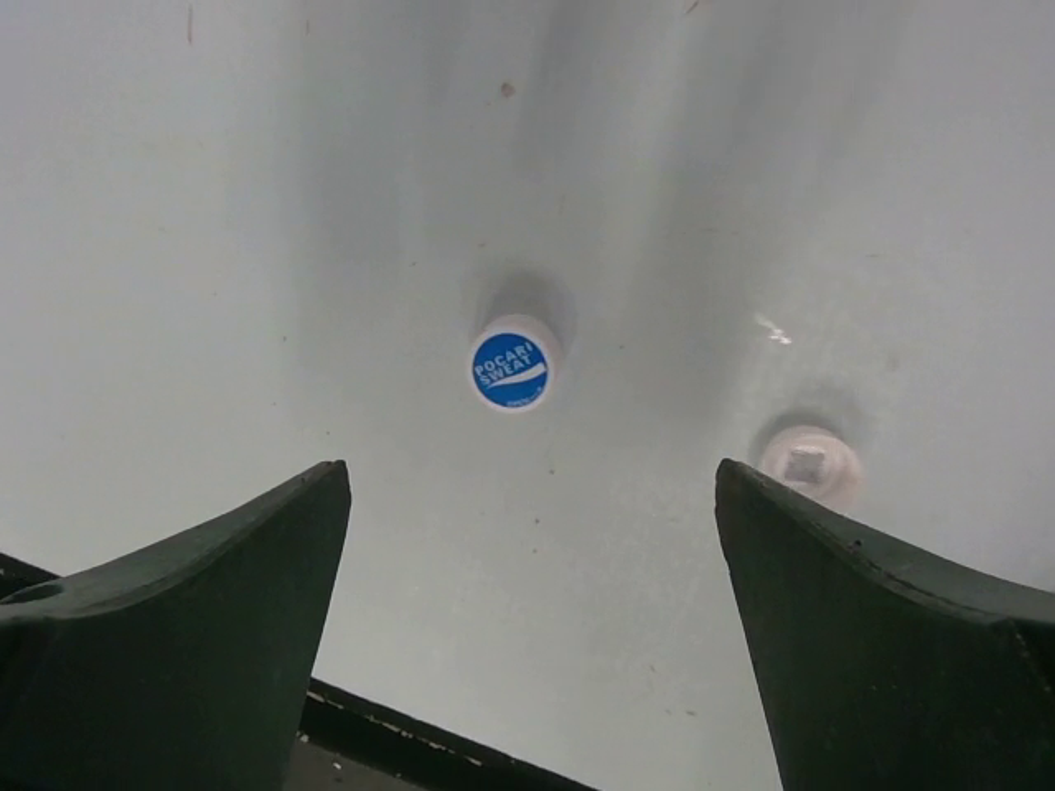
camera-to-small white cap at (518,355) distance	7.9 inches
the small white cap at (518,355) grasp width	1.1 inches
